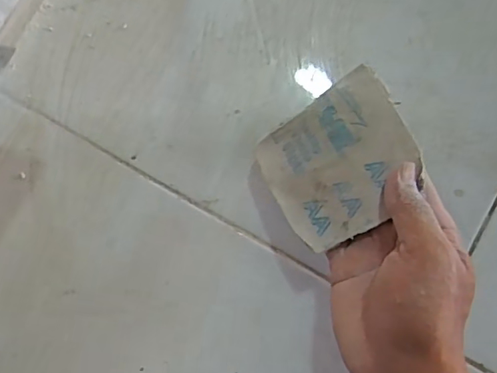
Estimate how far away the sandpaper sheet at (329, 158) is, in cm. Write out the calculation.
Edge pixels: (277, 202), (406, 126)
Physical span ≈ 9.5 cm
Apparent span = sqrt((406 - 277)^2 + (202 - 126)^2) = 150 px
Focal length ≈ 520 px
Depth = focal length * physical span / apparent span = 520 * 9.5 / 150 = 32.9 cm
